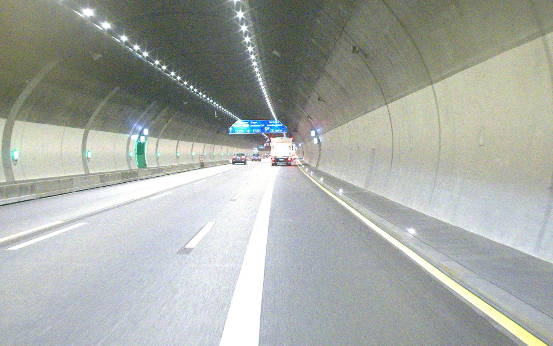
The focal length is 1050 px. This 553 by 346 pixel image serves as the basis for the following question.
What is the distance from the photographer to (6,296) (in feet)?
36.6

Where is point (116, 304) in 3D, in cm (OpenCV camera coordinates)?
(-163, 133, 1069)

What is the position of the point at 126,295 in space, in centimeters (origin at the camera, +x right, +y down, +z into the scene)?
(-161, 131, 1127)

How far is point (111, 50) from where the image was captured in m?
55.9

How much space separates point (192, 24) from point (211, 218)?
3212 centimetres

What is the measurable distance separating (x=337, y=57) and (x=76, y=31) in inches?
493

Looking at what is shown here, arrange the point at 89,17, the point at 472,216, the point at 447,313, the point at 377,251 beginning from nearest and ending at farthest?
the point at 447,313
the point at 377,251
the point at 472,216
the point at 89,17

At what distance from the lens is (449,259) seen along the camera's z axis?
47.2ft

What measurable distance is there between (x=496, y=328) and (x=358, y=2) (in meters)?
19.2

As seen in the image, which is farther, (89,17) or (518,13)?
(89,17)

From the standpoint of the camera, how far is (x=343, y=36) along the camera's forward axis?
35700mm

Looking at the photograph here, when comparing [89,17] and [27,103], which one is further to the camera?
[27,103]

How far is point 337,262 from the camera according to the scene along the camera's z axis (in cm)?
1469

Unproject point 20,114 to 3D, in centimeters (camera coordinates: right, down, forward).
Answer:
(-1229, -280, 5048)

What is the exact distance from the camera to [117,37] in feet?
173

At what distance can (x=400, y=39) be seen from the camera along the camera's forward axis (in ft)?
86.3

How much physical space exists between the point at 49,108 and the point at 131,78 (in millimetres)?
14261

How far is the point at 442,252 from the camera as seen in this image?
15461 millimetres

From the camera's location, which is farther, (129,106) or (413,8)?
(129,106)

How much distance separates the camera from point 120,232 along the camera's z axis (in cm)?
1992

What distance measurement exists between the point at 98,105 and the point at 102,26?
1968 cm

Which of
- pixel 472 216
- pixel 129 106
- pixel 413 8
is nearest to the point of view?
pixel 472 216

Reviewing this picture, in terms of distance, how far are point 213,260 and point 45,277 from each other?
2918mm
